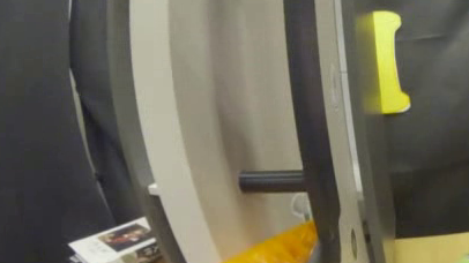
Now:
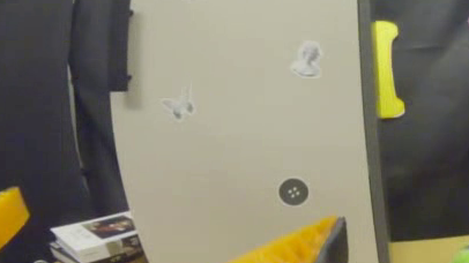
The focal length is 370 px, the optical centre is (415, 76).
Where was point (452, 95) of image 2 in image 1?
[459, 87]
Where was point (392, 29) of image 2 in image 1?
[393, 19]
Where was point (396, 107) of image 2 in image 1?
[401, 102]
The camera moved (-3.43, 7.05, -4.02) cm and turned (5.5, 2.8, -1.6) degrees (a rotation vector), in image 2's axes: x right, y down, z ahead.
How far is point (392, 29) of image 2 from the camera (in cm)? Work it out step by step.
Match in image 1: (393, 19)
Lens distortion: too large to triangulate
Estimated depth ≈ 102.7 cm
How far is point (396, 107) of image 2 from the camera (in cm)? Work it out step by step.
Match in image 1: (401, 102)
Lens distortion: too large to triangulate
Estimated depth ≈ 100.7 cm
